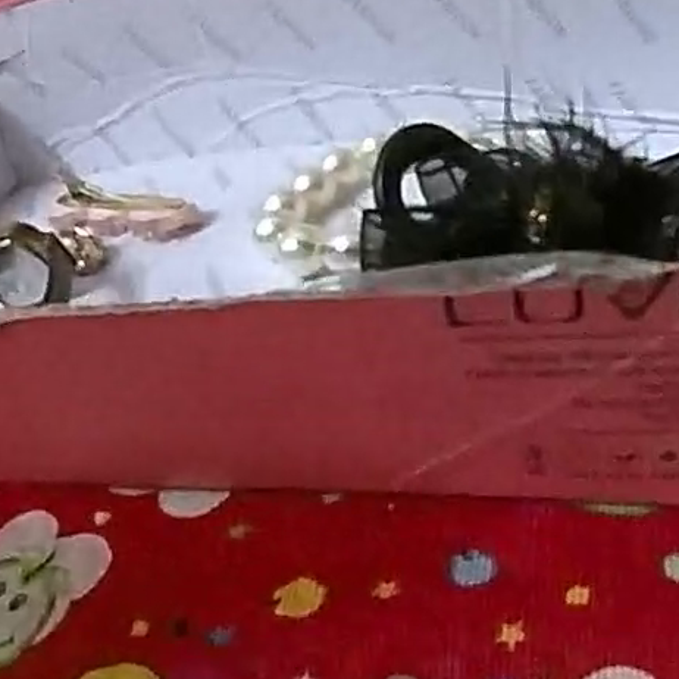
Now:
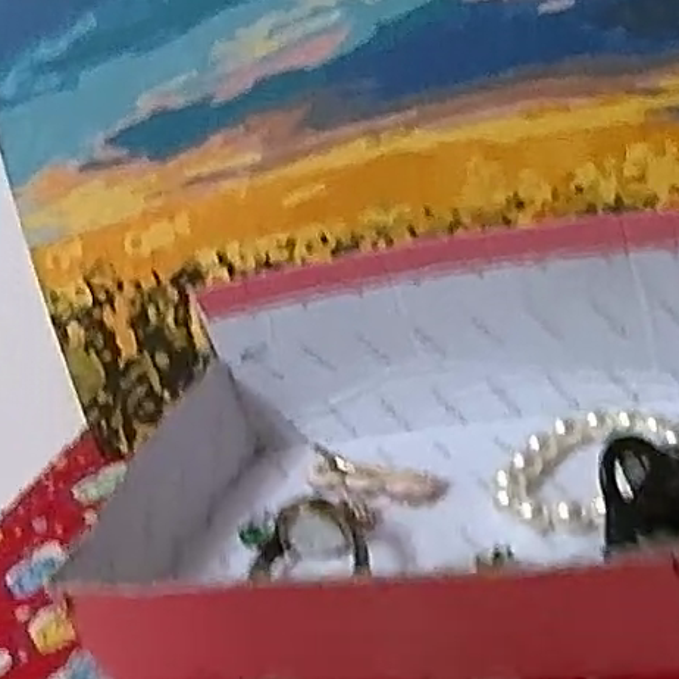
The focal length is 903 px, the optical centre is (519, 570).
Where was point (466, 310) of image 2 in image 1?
out of view
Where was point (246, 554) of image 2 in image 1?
out of view
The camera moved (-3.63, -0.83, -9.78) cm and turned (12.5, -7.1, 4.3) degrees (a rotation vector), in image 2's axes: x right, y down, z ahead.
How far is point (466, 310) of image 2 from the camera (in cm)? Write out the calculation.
Same point in image 1: out of view, so can't triangulate
Depth by eye ≈ 37.7 cm
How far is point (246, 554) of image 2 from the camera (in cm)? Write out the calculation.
Same point in image 1: out of view, so can't triangulate
Depth by eye ≈ 36.5 cm
